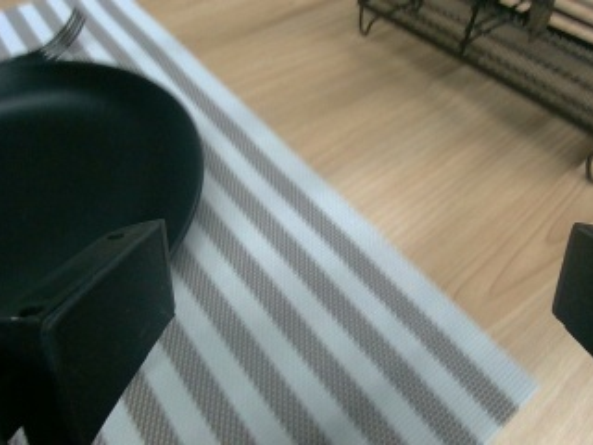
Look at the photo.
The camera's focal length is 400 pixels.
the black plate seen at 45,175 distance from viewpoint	23 centimeters
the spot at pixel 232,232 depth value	22 centimeters
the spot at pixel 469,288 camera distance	19 centimeters
